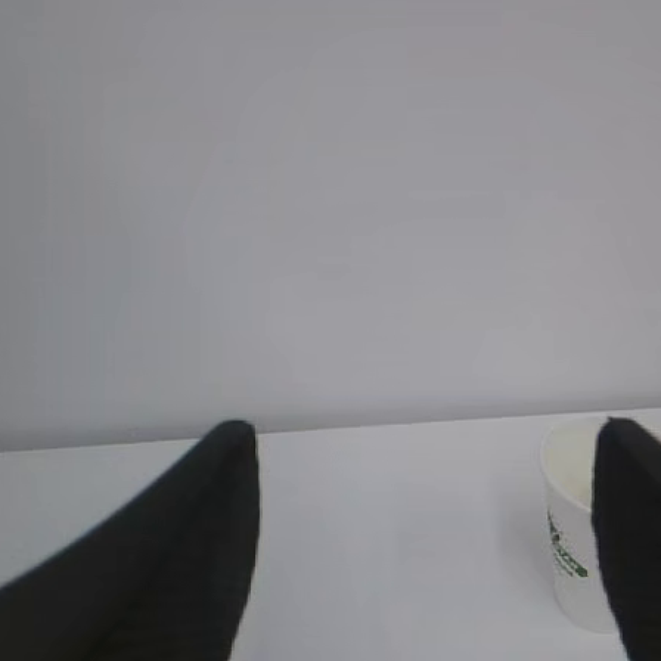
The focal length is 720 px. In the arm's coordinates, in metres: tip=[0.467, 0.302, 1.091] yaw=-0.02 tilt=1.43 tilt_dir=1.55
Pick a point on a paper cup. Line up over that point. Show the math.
Paper cup: pixel (576, 543)
Where the gripper would land: below the image
Error right in the image ≈ 0.088 m
Error up in the image ≈ 0.204 m
Image right, in the arm's axes = (cos(yaw), sin(yaw)) = (cos(-0.02), sin(-0.02)) = (1.000, -0.020)
Image up, in the arm's axes = (-sin(yaw), cos(yaw)) = (0.020, 1.000)
Move = error right × image right + error up × image up = 0.088 × (1.000, -0.020) + 0.204 × (0.020, 1.000) = (0.092, 0.202) m
Target = tip + move = (0.467, 0.302) + (0.092, 0.202) = (0.559, 0.504) m
Distance to move = √(0.092² + 0.202²) = 0.222 m
Lined up before the move (within 0.02 m)? 0.222 ≥ 0.02, so no
